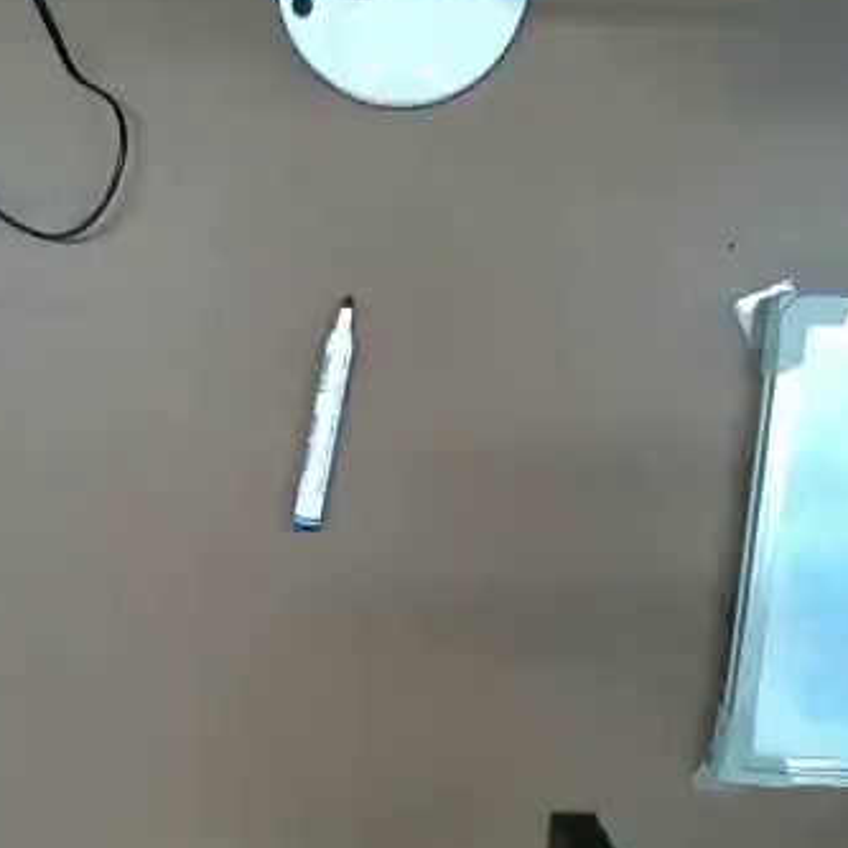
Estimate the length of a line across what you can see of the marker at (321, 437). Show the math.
Actual span ≈ 13.6 cm
Opposite edges: (304, 532), (348, 299)
Span in the image = √((348 - 304)² + (532 - 299)²) = 237 px
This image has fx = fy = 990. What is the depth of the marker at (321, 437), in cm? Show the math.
Distance from the camera = focal length · actual span / span in the image = 990 · 13.6 / 237 = 56.8 cm
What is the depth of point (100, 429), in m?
0.577
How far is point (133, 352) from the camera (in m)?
0.571
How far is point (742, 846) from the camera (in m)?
0.621
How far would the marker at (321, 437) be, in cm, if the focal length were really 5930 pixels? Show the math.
Distance from the camera = focal length · actual span / span in the image = 5930 · 13.6 / 237 = 340.3 cm
